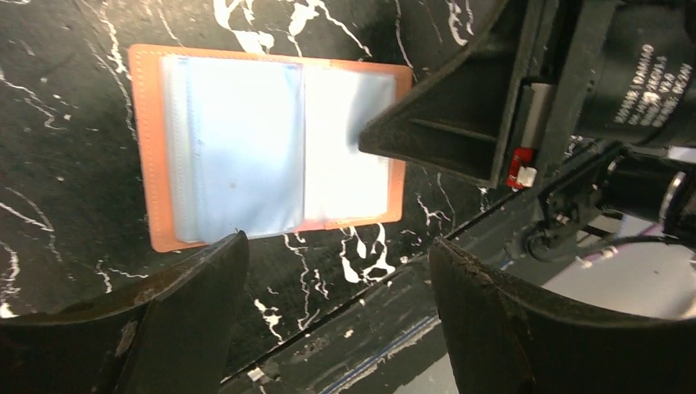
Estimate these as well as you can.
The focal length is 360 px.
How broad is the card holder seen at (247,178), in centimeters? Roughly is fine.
10 cm
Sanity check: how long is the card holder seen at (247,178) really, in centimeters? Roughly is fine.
16 cm
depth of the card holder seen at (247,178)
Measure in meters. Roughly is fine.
0.20 m
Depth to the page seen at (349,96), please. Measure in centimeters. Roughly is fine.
21 cm
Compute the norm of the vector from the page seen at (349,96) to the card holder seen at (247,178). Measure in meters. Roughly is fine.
0.08 m
